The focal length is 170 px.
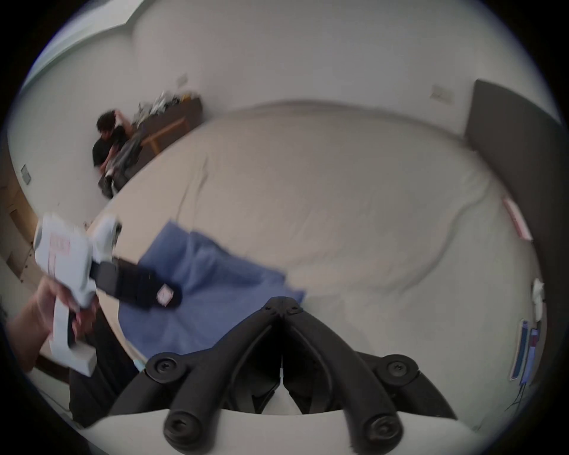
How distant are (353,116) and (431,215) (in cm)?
70.4

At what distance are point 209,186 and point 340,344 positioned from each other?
47.2 cm

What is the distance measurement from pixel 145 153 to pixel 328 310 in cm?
218.6

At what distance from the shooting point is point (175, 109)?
1.01 meters

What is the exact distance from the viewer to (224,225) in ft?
1.08

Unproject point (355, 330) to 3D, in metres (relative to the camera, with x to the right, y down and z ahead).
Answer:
(0.093, 0.134, 0.181)

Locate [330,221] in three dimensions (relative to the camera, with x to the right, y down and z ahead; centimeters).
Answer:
(8.4, -1.2, 29.9)

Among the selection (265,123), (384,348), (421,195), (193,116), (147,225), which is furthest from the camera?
(193,116)

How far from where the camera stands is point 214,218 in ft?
1.14

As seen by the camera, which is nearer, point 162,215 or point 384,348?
point 384,348

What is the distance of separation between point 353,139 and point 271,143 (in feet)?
0.96

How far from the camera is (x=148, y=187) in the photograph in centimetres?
53.7

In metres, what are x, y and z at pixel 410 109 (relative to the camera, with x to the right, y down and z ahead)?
(0.853, -0.802, 0.735)

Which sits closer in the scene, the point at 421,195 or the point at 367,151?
the point at 421,195

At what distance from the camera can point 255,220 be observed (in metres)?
0.33

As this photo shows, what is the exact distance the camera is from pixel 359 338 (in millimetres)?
173

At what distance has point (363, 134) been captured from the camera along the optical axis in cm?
53.6

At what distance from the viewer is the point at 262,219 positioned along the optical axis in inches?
12.78

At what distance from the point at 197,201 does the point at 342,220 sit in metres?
0.35

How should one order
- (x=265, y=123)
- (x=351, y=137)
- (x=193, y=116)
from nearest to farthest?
(x=351, y=137), (x=265, y=123), (x=193, y=116)

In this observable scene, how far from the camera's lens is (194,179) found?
47.9cm

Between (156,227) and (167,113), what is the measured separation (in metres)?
1.31
